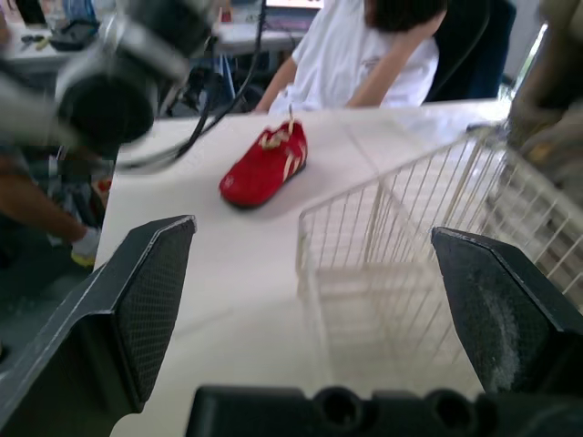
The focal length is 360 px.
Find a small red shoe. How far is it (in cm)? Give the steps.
Location: (276, 157)
Edges: (249, 149), (284, 183)
Apparent span = sqrt((284 - 249)^2 + (183 - 149)^2) = 49 px
Real span ≈ 6.5 cm
Distance = focal length * real span / apparent span = 360 * 6.5 / 49 = 47.8 cm
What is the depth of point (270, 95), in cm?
97.1
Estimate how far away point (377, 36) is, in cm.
85.4
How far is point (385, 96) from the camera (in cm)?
88.8
